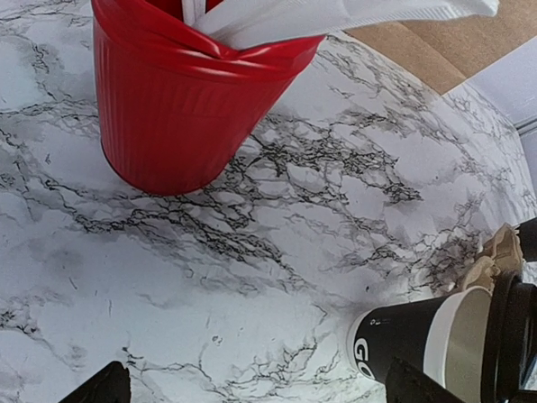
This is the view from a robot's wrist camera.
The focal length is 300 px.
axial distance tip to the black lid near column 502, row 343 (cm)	1.3
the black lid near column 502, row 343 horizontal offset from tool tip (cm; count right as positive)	12.5
